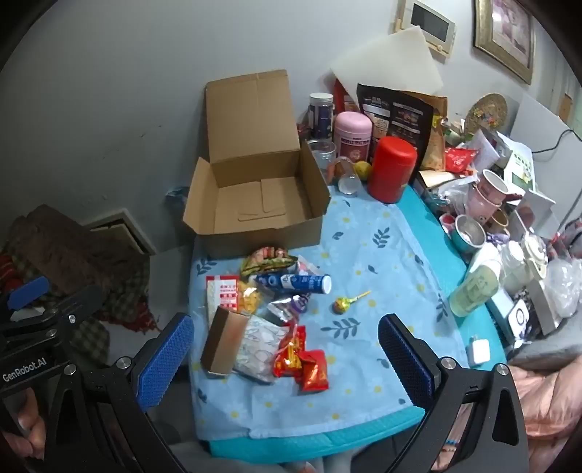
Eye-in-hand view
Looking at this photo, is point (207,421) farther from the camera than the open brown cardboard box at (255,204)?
No.

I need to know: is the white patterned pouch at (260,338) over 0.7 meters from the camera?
No.

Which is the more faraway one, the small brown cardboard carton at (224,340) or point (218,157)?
Point (218,157).

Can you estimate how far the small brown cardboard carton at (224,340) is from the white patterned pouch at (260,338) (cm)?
5.2 centimeters.

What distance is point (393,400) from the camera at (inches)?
10.4 inches.

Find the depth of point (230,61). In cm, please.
42.8 centimeters.

